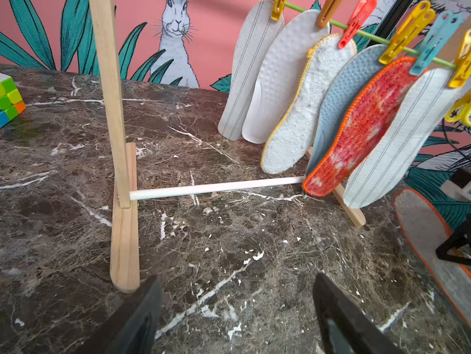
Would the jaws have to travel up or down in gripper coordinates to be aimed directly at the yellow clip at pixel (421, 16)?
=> Shift up.
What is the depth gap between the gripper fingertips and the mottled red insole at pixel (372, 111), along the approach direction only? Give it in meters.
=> 0.204 meters from the fingertips.
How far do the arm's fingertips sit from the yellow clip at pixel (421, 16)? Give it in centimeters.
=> approx 27.9 centimeters
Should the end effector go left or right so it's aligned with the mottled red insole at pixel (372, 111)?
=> Right!
